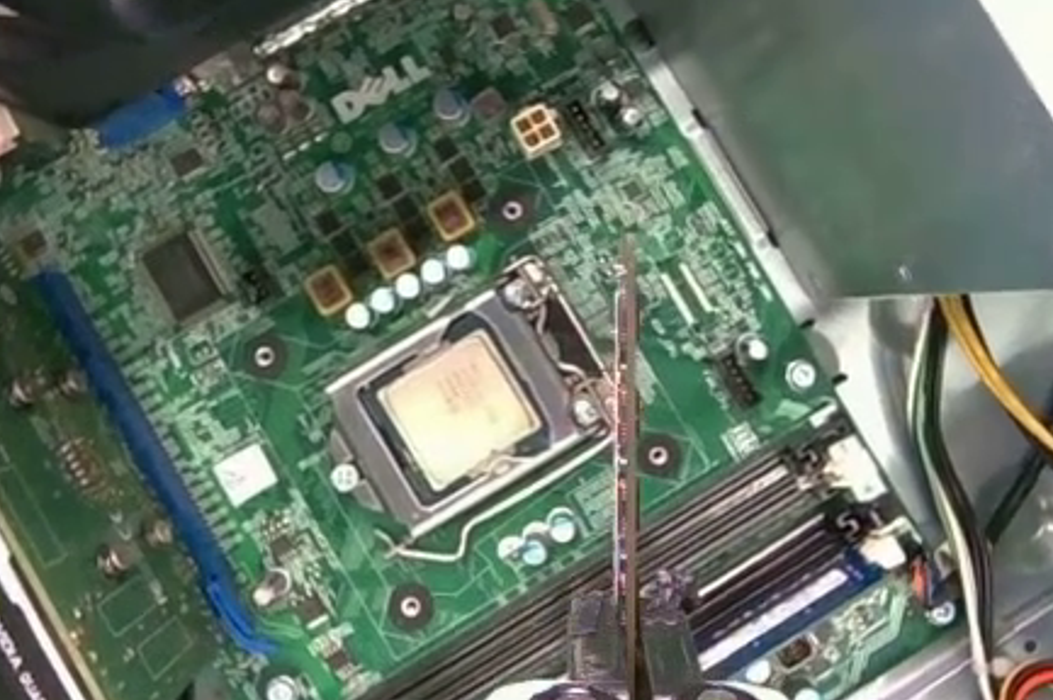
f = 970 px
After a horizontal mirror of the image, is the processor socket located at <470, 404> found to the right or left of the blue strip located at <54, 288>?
left

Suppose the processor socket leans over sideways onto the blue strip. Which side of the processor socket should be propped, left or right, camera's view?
left

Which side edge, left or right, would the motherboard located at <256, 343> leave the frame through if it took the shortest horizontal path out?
left

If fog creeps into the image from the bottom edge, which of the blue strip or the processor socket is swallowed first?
the processor socket

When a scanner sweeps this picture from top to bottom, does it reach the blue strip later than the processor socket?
no

